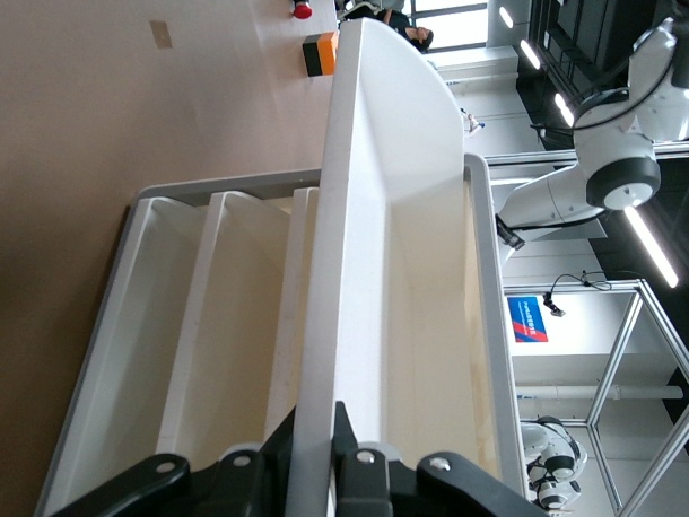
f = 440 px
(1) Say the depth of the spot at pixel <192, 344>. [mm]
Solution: 288
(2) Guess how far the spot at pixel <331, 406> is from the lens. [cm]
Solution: 13.0
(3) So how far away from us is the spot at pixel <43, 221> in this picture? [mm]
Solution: 281
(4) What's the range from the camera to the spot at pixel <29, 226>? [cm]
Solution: 27.2
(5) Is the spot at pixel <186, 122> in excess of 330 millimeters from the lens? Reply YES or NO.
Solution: YES
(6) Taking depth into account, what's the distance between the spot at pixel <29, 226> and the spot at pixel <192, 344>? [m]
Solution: 0.124
